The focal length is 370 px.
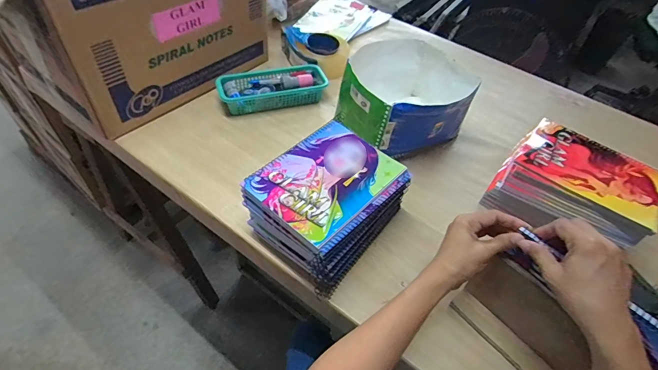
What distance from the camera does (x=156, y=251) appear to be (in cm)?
134.8

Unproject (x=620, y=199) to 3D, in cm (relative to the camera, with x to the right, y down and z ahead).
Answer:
(44.5, 2.2, 57.0)

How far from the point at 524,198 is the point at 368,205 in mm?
289

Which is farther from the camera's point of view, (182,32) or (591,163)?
(182,32)

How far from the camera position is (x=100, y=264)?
1561 mm

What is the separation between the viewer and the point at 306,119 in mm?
808

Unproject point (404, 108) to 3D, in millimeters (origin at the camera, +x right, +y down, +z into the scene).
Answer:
(128, -128, 630)

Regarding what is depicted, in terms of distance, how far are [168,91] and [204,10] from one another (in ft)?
0.569

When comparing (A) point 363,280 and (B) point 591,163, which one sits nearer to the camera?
(A) point 363,280

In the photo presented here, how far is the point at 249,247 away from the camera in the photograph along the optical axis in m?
0.597

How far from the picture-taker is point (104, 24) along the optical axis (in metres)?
0.596

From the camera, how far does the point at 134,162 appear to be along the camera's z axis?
2.348ft

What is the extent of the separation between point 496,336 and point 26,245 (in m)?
1.905

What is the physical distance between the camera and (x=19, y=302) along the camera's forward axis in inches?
56.66

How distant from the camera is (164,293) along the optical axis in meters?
1.522

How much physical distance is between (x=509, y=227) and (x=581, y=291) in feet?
0.391

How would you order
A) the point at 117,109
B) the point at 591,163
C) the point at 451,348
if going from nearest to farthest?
the point at 451,348
the point at 591,163
the point at 117,109

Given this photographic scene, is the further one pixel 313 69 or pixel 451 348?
pixel 313 69

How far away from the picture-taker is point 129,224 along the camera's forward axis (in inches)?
53.37

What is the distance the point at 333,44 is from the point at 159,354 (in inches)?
46.73

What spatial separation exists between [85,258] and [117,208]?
44.6 cm

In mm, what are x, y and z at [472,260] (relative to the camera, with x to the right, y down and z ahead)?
(172, 91, 448)

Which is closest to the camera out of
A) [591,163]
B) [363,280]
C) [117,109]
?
[363,280]
